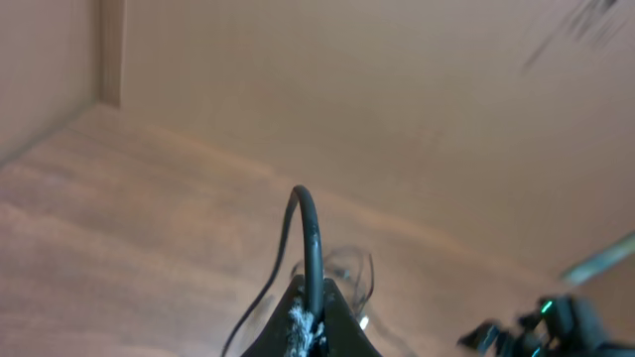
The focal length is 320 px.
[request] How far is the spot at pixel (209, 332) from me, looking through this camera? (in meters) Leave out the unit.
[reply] 0.548
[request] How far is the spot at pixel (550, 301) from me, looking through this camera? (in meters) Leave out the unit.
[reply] 0.518
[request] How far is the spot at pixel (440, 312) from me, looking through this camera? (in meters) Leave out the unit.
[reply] 0.773
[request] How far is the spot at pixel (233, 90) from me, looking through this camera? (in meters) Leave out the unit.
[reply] 0.799
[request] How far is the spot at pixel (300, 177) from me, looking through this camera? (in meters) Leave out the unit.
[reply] 0.935
